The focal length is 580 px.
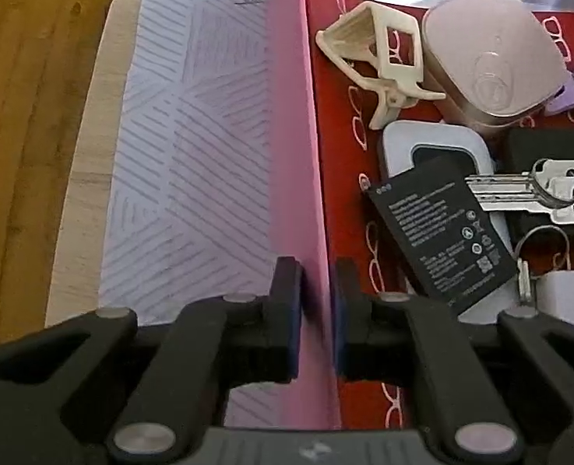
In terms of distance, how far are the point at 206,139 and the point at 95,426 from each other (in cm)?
24.2

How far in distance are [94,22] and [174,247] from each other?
3.057 feet

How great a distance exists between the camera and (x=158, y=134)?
306 mm

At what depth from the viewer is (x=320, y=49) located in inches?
10.92

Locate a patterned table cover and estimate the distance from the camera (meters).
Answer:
(191,122), 0.309 meters

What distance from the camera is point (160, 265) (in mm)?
284

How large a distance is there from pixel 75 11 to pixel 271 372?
1.140 metres

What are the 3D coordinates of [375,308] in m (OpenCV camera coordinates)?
(0.016, 0.014, 0.110)

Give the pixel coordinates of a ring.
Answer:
[567, 234]

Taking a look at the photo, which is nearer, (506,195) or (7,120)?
(506,195)

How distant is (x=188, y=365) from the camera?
82 millimetres

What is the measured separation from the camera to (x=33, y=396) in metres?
0.068

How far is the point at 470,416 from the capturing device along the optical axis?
0.222ft

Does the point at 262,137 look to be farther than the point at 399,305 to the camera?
Yes

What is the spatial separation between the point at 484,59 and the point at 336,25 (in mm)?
77

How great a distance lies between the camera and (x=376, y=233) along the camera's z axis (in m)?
0.263

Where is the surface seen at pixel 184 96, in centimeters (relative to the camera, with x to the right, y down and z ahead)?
(-5.5, -7.2, 31.3)

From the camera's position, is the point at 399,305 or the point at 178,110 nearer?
the point at 399,305

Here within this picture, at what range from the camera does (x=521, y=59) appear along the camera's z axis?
283mm
